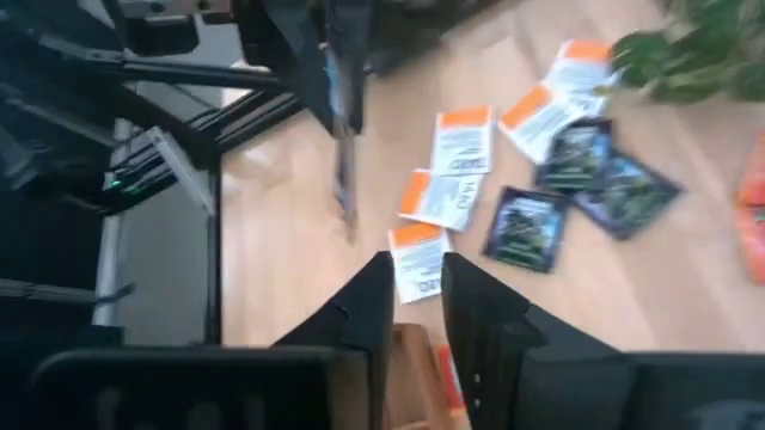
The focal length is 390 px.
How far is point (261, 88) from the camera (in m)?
0.540
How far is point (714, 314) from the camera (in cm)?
28.9
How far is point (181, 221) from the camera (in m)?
0.641
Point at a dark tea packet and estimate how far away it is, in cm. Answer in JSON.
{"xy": [530, 216], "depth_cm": 37.4}
